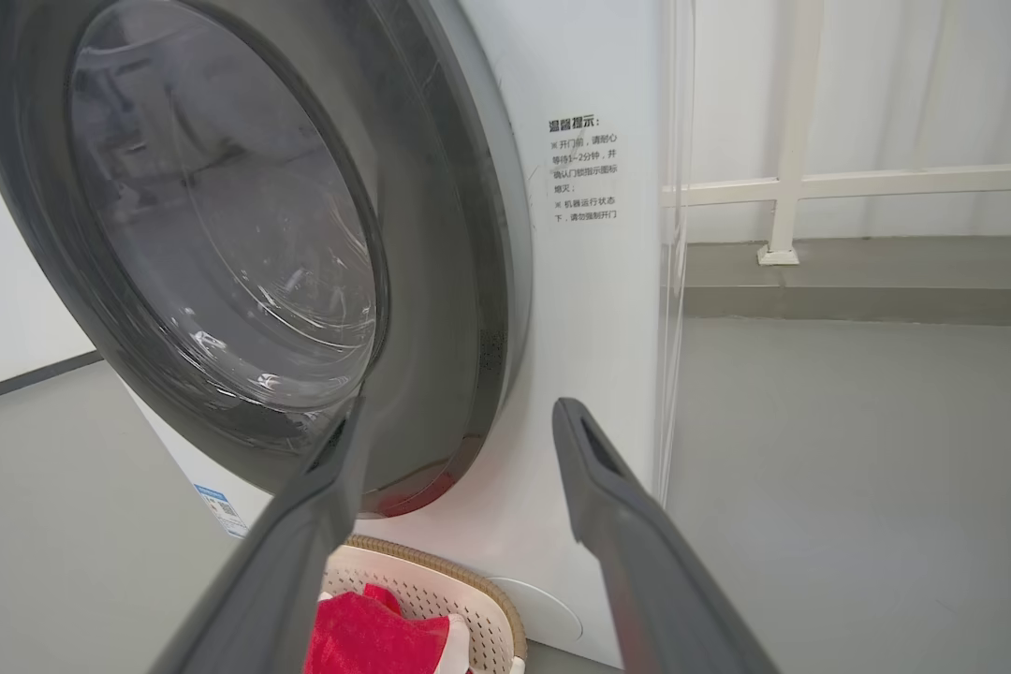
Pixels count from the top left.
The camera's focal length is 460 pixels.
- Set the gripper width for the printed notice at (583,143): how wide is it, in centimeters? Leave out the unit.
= 3.1
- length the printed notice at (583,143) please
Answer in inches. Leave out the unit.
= 1.9
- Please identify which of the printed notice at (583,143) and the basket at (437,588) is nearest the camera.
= printed notice
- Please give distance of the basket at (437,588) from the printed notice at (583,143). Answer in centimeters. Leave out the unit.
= 41.8
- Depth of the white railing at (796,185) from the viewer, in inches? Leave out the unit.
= 34.6
